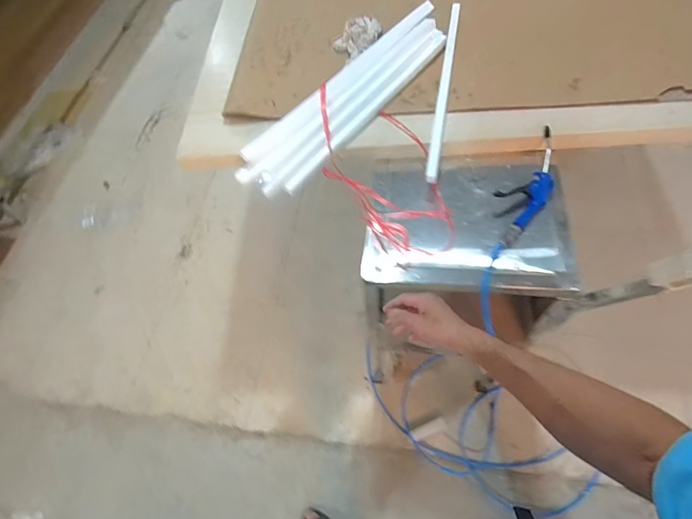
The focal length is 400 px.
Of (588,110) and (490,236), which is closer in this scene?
(490,236)

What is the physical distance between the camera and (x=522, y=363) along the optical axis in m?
0.492

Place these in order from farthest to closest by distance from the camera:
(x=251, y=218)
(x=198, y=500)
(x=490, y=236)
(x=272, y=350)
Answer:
(x=251, y=218), (x=272, y=350), (x=198, y=500), (x=490, y=236)

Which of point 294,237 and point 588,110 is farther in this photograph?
point 294,237

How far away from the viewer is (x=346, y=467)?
135.0cm

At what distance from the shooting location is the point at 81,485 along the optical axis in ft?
4.569

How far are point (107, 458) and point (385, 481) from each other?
1.019 metres

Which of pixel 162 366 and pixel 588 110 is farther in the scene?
pixel 162 366

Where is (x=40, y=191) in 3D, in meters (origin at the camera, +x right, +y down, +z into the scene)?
(-1.655, -0.367, 2.144)

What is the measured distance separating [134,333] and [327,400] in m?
0.875

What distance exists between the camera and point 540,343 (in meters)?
1.545

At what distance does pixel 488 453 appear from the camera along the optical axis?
133.6cm

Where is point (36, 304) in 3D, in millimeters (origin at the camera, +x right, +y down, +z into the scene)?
(-1402, 202, 1777)

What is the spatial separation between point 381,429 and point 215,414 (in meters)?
0.617

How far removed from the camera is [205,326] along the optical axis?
170.0cm

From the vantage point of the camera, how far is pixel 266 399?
4.888 ft

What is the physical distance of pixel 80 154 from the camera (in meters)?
2.310

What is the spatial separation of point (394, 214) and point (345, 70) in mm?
374

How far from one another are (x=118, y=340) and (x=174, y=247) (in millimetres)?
474

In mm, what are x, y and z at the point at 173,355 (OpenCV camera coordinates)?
(-713, 399, 1626)

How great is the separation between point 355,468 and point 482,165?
1.063 metres

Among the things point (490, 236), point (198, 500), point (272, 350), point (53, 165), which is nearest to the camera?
point (490, 236)

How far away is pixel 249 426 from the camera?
4.704 feet
